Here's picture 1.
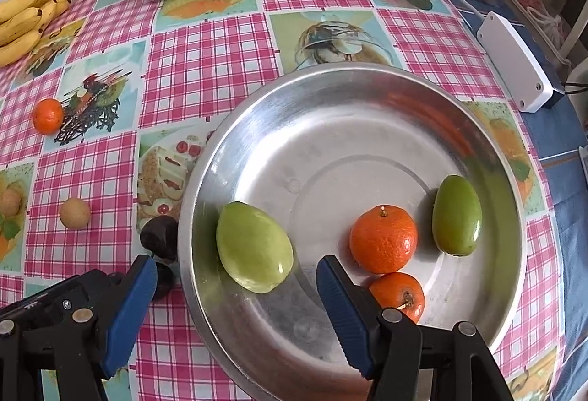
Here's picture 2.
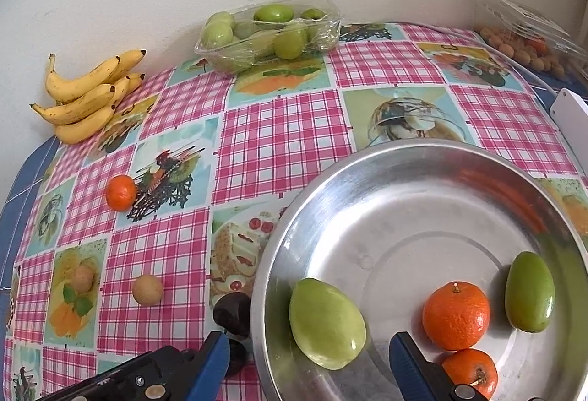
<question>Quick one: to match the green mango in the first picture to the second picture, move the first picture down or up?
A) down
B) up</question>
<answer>A)</answer>
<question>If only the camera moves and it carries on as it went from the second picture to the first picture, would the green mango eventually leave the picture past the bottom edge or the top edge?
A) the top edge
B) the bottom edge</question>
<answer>A)</answer>
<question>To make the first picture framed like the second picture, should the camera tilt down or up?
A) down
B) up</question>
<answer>B)</answer>
